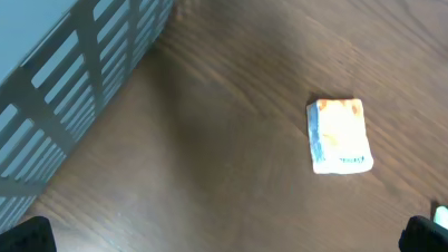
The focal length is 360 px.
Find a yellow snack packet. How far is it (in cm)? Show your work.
Location: (341, 157)
Endpoints: (334, 101), (344, 173)
Size in pixels = sqrt((344 - 334)^2 + (173 - 101)^2) = 73 px
Physical size: about 7.4 cm
Distance = focal length * physical size / size in pixels = 360 * 7.4 / 73 = 36.5 cm
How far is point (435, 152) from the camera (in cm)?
41.9
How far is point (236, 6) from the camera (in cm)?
41.3
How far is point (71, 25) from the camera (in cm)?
13.7
